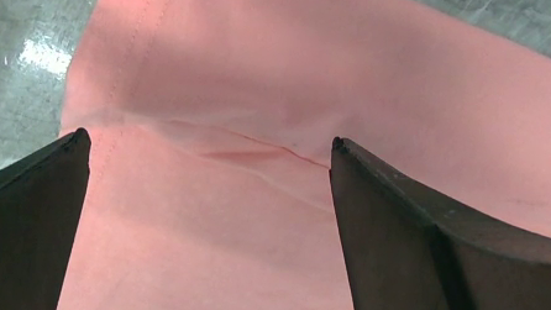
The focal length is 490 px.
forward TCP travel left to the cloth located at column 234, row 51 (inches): 2.3
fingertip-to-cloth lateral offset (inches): 0.3 to the right
